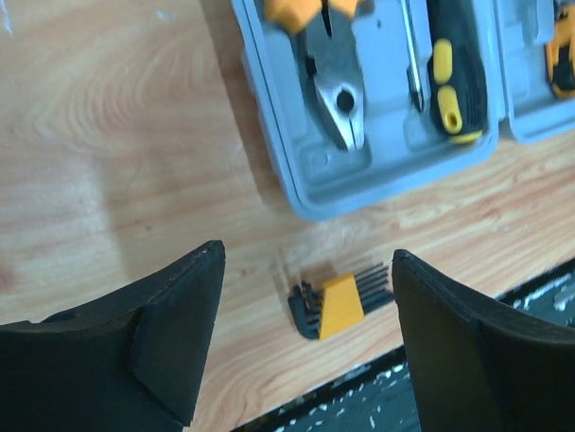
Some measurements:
[request] Would moving the pliers near x=314, y=14 rightward in the camera view bring it horizontally closer to the screwdriver near x=457, y=72?
[reply] yes
[request] Sweeping your eyes right to left across the picture, which one do you see second, the pliers near x=314, y=14 or the screwdriver near x=457, y=72?
[reply] the pliers
